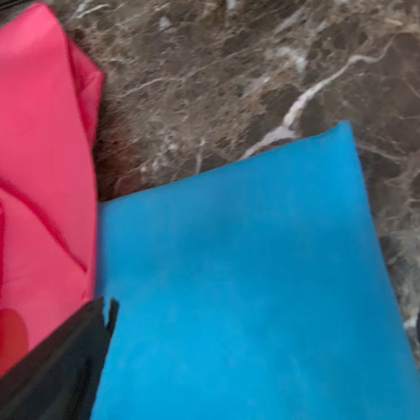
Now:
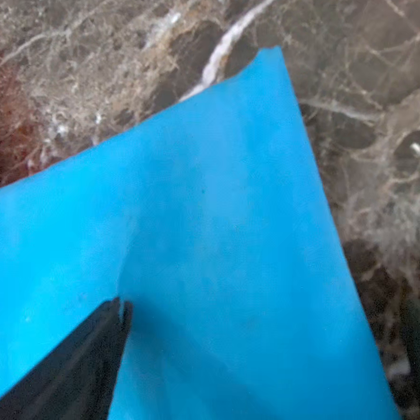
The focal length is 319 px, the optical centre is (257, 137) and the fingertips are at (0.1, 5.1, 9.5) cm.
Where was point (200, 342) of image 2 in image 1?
[284, 312]
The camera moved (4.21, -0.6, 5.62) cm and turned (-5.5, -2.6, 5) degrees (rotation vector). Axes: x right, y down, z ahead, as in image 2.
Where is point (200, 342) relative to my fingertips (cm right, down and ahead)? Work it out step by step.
In image 1: (284, 312)
Lens distortion: small
Corrected for the turn = (284, 312) rotated by (5.5, 2.6, -5) degrees = (310, 271)
Parallax in x = 310 - 200 = 110 px
Pixels from centre = 310 - 257 = 53 px
Depth = (focal length * move right - pixels from centre * move ahead) / parallax = (319 * 4.21 - 53 * 5.62) / 110 = (1342.99 - 297.86) / 110 = 1045.13 / 110 = 9.5 cm
Right of the camera ≈ -1.7 cm
Down from the camera ≈ 5.7 cm
Offset = (right, down, depth) - fingertips = (-1.7, 5.7, 9.5) - (0.1, 5.1, 9.5) = (-1.8, 0.6, 0.0) cm
Between the fingers? yes
